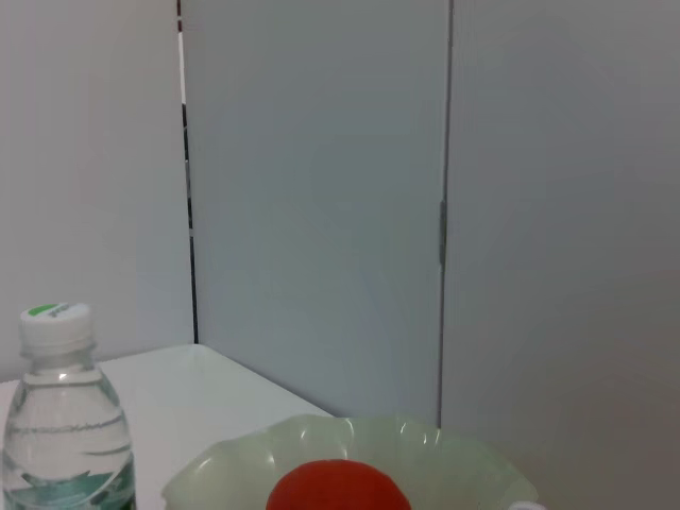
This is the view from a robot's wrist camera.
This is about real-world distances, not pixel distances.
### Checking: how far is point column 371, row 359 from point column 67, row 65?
About 441 millimeters

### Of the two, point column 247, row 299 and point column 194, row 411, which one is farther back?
Point column 247, row 299

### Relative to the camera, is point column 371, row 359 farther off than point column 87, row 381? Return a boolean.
True

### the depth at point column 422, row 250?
About 494 millimeters

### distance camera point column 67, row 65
About 676 millimeters

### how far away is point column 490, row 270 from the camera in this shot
About 448 millimeters

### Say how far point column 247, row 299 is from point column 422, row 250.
About 277 millimeters

